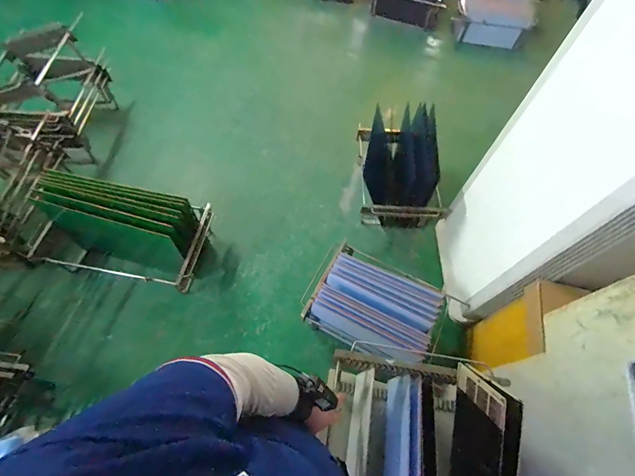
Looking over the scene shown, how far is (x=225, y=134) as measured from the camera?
2.18 m

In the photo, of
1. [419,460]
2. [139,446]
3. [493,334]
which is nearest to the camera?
[139,446]

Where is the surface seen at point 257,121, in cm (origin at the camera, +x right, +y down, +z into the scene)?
(-39.2, -76.6, 219.0)

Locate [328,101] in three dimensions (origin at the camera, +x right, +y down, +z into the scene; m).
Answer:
(0.077, -0.936, 2.278)

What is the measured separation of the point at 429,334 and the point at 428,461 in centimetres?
60.2

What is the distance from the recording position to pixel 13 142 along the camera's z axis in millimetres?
1403

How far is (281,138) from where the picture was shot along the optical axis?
2182mm

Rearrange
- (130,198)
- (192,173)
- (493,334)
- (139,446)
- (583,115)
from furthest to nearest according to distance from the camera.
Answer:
(192,173)
(130,198)
(493,334)
(583,115)
(139,446)

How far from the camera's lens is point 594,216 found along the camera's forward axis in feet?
2.76

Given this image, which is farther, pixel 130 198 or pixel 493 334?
pixel 130 198

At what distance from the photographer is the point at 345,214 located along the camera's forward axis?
1.83 m

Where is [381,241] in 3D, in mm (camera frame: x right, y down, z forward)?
(337, 21, 1740)

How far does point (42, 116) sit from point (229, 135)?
0.95 metres

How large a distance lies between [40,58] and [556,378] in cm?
249.9

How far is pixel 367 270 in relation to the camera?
136.8 centimetres

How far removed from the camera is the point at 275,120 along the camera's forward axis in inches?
86.18

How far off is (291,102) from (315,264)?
4.009ft

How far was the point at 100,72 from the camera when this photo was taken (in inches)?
70.65

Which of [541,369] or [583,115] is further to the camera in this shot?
[583,115]

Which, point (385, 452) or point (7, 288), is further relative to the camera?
point (7, 288)

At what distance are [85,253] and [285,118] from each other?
4.530 ft

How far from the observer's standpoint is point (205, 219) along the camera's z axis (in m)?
1.50

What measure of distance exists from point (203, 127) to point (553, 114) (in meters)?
1.88
